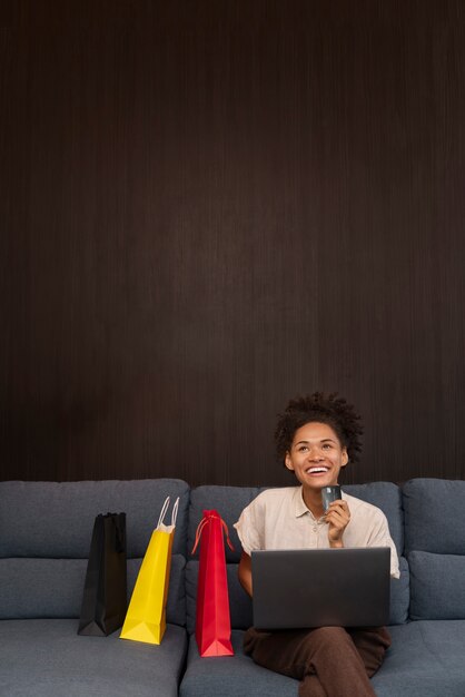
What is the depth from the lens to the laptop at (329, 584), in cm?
223.2
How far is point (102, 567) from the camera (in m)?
2.60
